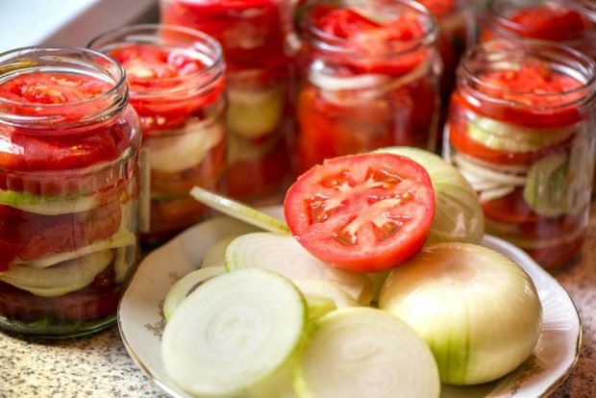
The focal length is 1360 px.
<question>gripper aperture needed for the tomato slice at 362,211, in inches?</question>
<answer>About 3.0 in</answer>
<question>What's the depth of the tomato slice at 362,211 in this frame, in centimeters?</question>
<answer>About 68.7 cm</answer>
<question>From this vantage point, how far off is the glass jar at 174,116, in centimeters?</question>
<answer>About 75.3 cm</answer>
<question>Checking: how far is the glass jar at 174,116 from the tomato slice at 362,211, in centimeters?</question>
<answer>About 13.2 cm</answer>
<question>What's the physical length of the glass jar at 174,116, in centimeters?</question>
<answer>About 11.5 cm</answer>
